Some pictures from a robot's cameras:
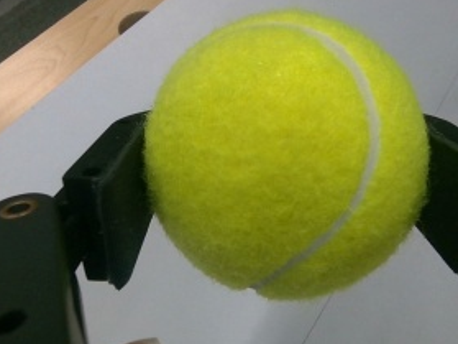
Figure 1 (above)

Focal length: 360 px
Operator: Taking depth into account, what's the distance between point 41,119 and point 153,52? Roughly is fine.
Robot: Roughly 121 mm in a straight line.
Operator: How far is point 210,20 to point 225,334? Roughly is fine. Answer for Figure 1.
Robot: Straight line: 305 mm.
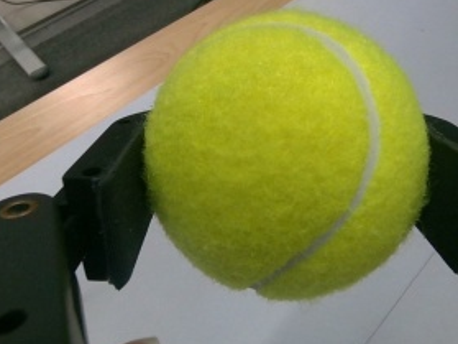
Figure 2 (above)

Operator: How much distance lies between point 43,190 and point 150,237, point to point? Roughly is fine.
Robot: Just about 110 mm.
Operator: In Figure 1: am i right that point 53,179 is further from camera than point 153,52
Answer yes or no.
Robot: no
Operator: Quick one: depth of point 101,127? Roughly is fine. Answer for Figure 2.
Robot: Somewhere near 356 mm.
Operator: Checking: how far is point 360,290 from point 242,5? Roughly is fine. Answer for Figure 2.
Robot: Close to 411 mm.
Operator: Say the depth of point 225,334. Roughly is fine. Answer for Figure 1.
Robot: Point 225,334 sits about 229 mm away.
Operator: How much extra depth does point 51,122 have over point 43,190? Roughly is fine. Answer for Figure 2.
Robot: Roughly 75 mm.
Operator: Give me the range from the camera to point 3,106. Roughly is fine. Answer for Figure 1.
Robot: Estimated at 370 mm.
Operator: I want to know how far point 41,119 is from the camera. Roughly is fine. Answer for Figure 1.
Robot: It's about 329 mm away.
